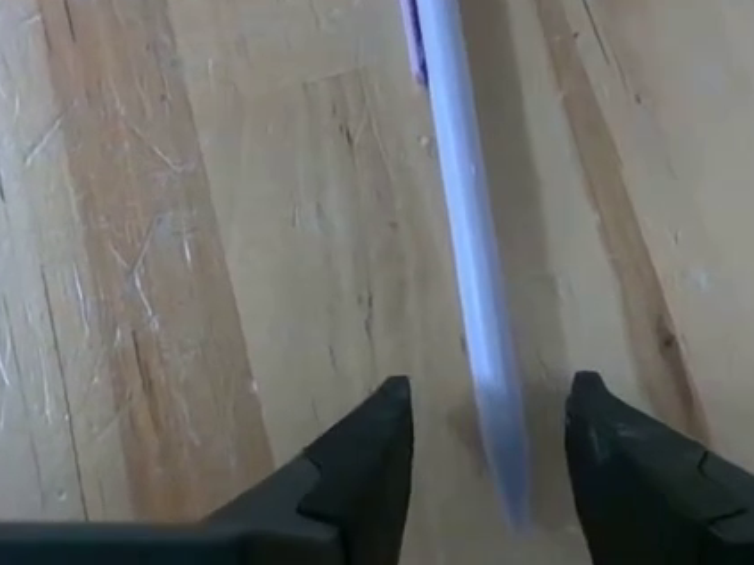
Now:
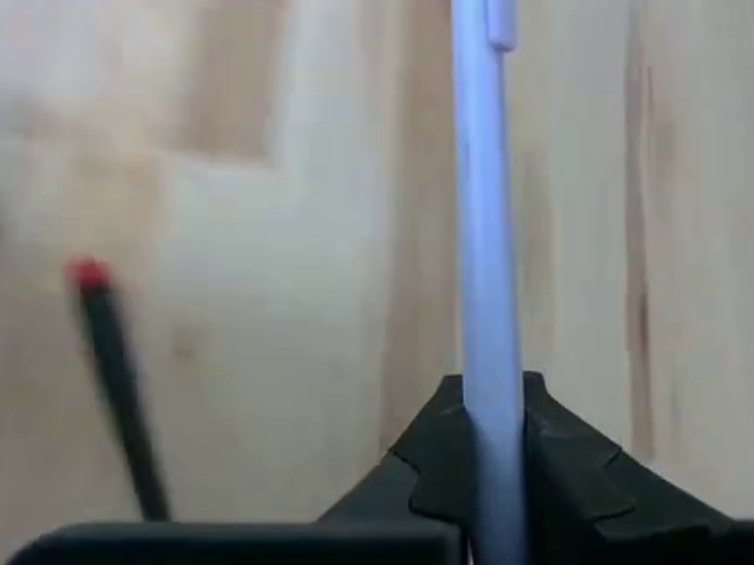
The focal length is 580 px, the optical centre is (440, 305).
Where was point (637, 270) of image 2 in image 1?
[624, 247]
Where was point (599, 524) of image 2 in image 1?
on the gripper
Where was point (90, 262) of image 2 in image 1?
out of view
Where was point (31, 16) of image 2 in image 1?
out of view
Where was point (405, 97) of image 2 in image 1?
[43, 51]
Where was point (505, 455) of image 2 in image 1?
on the gripper
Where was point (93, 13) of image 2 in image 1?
out of view
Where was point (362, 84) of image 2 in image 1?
out of view
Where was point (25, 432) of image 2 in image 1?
out of view
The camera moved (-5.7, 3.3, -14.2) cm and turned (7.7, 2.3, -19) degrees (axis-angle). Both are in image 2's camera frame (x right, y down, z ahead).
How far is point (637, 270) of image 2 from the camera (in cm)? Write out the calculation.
In image 1: (624, 247)
Lens distortion: small
Corrected for the turn = (624, 247) rotated by (-7.7, -2.3, 19) degrees = (595, 383)
Parallax in y = 383 − 270 = 113 px
Pixels from centre = 383 − 305 = 78 px
Depth = (focal length × move down − pixels from centre × move ahead) ÷ parallax = (580 × 3.3 − 78 × (-14.2)) ÷ 113 = (1914 − (-1107.6)) ÷ 113 = 3021.6 ÷ 113 = 26.7 cm
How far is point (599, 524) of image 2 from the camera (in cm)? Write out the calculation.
In image 1: it moves with the camera, so can't triangulate
Depth ≈ 5.8 cm
